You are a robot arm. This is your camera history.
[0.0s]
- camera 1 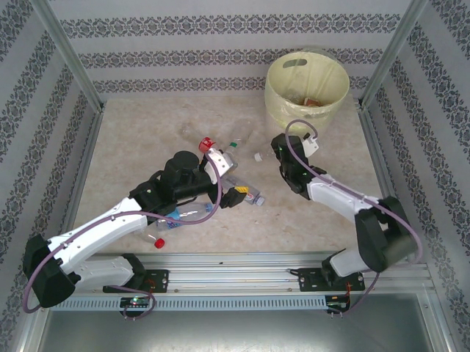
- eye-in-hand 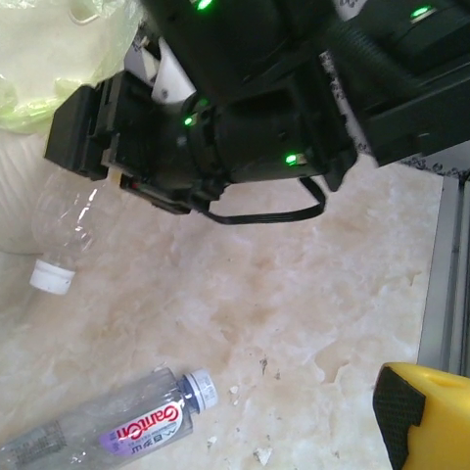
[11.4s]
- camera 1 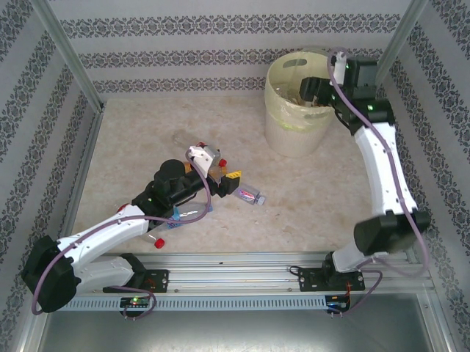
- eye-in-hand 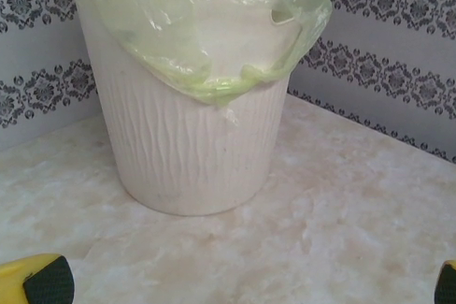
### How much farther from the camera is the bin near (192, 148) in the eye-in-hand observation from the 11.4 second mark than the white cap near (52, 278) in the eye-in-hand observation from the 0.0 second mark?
83 mm

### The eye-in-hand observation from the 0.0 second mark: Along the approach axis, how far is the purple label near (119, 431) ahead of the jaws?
120 mm

